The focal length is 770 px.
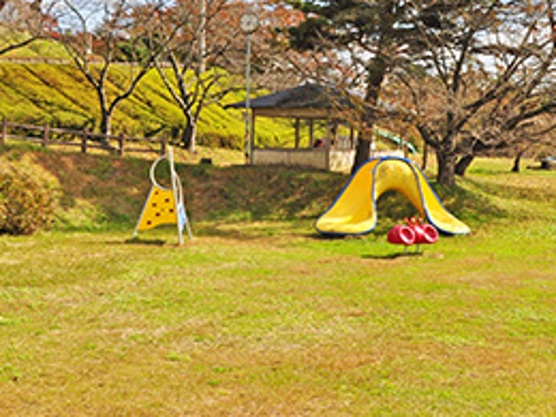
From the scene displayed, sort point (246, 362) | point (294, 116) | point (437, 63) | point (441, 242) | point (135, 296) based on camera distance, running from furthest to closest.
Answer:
point (294, 116) → point (437, 63) → point (441, 242) → point (135, 296) → point (246, 362)

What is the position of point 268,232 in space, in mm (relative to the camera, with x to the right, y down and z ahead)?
(-264, 660, 23278)

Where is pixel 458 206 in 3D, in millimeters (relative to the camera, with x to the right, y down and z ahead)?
(5918, -97, 25055)

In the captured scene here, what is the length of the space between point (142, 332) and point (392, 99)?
54.1ft

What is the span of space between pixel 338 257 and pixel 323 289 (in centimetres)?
394

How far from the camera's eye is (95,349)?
1083 centimetres

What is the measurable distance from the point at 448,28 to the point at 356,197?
23.9 feet

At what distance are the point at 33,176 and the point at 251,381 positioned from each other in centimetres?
1661

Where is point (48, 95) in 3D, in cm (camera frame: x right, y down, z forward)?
(-1040, -520, 3512)

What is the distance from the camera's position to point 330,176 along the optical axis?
28556 mm

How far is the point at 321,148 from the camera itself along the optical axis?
99.9 ft

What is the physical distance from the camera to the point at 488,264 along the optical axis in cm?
1771

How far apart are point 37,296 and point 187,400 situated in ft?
20.4

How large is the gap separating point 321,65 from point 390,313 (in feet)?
50.7

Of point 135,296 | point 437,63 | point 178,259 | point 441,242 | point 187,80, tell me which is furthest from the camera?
point 187,80

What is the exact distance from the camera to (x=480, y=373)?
9642 mm

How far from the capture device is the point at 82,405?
339 inches

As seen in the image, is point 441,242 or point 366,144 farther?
point 366,144

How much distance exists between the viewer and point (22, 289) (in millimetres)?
14514

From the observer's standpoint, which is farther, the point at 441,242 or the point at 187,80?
the point at 187,80

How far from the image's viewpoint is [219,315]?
1269cm

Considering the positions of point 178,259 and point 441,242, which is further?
point 441,242

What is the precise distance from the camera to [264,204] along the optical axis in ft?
88.2
